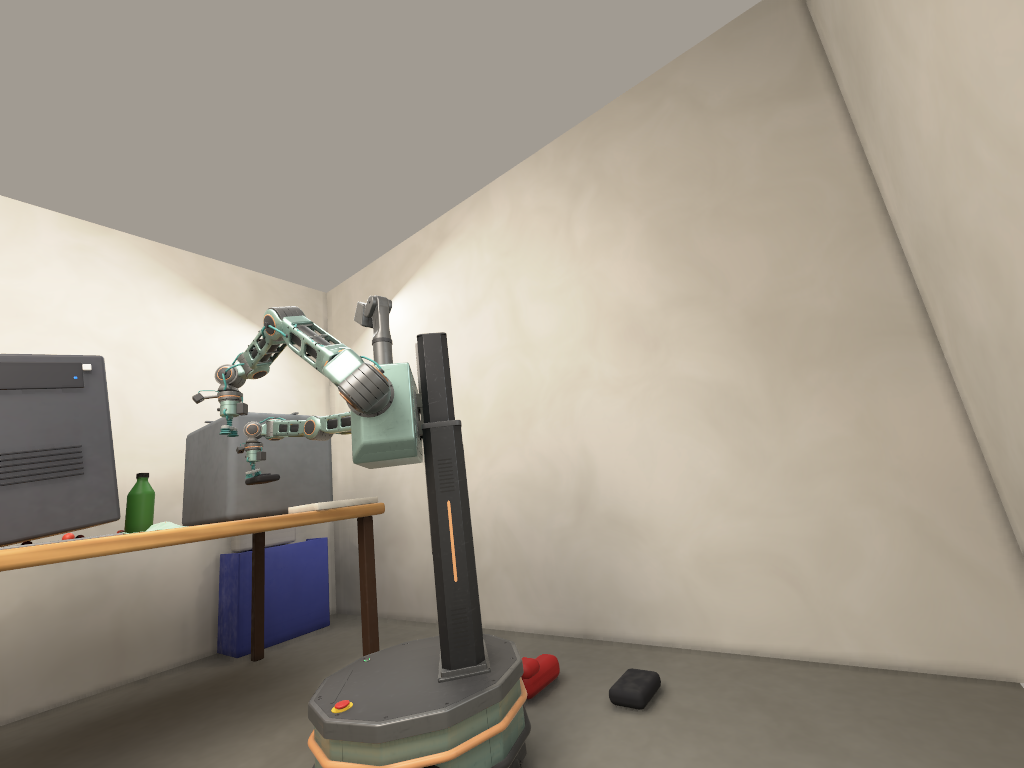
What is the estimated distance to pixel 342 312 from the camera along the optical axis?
3514 mm

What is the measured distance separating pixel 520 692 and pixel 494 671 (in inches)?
4.38

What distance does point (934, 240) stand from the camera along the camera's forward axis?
113.2 cm

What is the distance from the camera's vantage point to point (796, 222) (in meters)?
1.633

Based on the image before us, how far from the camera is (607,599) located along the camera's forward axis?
6.261 ft

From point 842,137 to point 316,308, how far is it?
350.9cm

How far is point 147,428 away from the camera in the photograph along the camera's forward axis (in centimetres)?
250.4

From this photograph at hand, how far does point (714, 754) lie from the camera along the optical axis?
41.78 inches

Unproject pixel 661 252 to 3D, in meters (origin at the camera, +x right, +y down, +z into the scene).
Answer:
(0.680, -0.598, 1.941)

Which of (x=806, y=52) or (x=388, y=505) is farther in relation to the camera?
(x=388, y=505)

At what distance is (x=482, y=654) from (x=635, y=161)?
2.137 meters

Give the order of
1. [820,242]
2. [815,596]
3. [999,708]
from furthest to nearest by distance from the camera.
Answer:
[820,242] → [815,596] → [999,708]

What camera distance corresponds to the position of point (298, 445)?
2155 millimetres

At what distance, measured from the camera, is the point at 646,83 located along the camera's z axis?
2.083 metres

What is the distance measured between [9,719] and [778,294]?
371.6cm

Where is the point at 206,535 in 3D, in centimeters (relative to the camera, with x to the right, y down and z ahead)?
(-96.6, 47.9, 135.0)

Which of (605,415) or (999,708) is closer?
(999,708)

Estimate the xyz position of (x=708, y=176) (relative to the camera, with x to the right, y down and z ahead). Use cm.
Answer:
(85.3, -90.1, 185.3)

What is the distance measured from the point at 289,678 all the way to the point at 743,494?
2.141 meters

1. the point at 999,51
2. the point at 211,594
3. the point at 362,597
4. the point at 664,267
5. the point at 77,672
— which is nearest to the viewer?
the point at 999,51

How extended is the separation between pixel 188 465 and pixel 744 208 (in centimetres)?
288.9

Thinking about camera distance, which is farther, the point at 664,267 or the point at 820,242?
the point at 664,267

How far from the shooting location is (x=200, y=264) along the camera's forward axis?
9.691 feet
